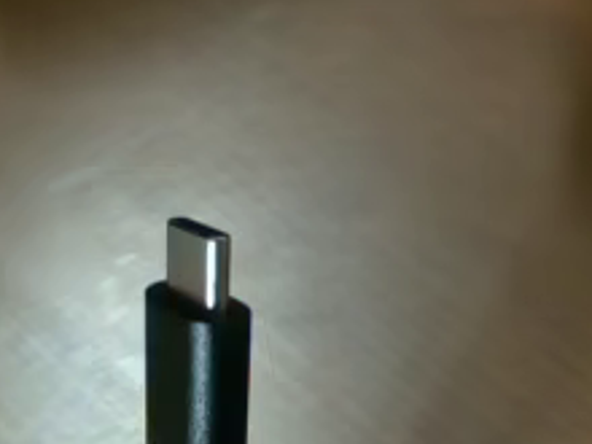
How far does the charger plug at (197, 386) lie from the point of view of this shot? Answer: Roughly 82 millimeters from the viewpoint.
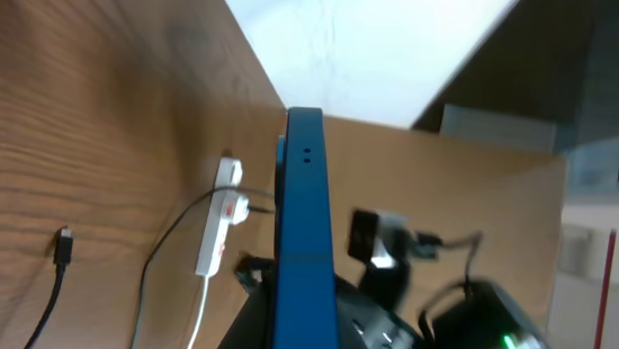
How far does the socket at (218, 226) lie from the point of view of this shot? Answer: Roughly 624 millimeters from the viewpoint.
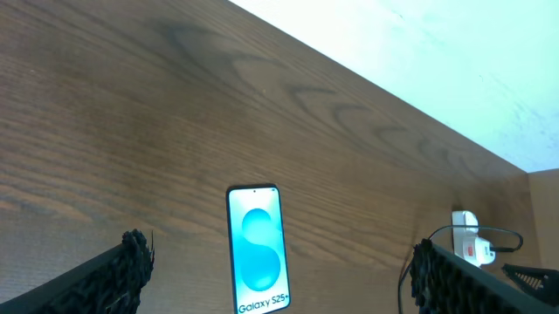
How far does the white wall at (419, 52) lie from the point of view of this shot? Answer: Roughly 489 millimeters from the viewpoint.
